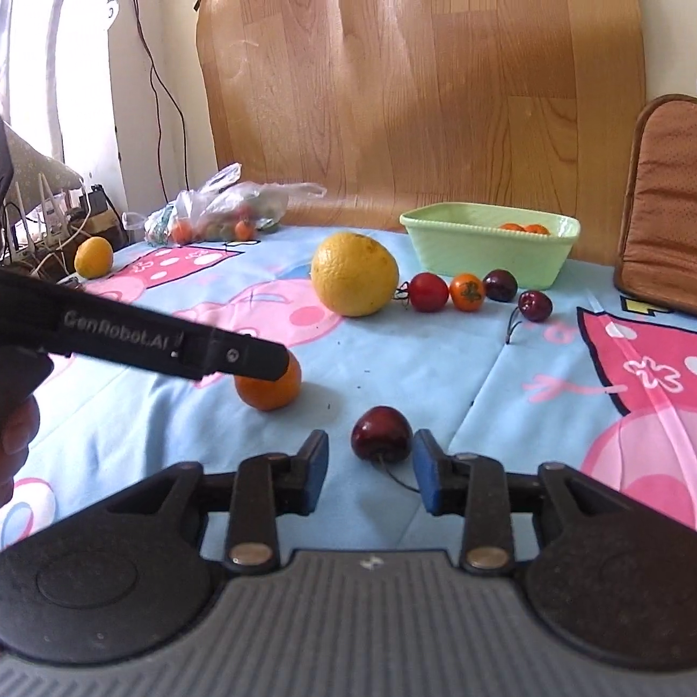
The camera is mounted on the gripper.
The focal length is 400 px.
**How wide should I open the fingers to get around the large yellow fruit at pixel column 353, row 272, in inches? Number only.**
2.6

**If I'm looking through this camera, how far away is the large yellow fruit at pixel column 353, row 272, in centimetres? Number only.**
27.8

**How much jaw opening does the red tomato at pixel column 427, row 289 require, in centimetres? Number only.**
3.0

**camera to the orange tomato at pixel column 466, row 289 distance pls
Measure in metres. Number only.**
0.284

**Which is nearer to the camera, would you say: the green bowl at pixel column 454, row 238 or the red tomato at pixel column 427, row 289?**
red tomato

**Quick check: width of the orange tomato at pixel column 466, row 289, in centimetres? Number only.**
2.7

